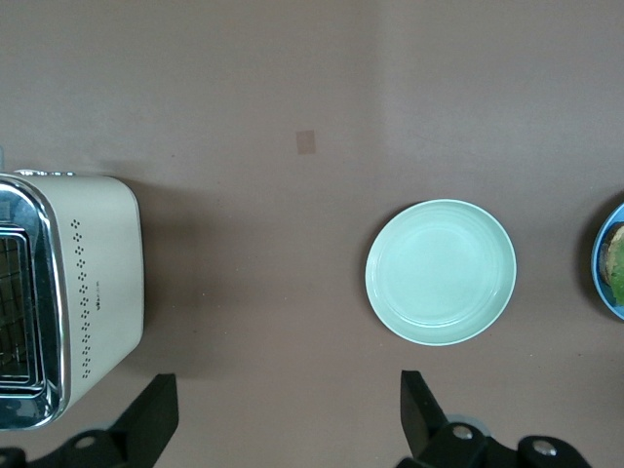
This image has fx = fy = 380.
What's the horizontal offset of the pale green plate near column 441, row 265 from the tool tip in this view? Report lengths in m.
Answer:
right: 0.180
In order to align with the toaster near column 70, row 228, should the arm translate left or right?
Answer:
left
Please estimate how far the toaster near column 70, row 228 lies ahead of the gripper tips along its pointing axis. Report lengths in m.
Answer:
0.199
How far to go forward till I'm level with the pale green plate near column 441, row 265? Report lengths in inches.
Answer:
13.7
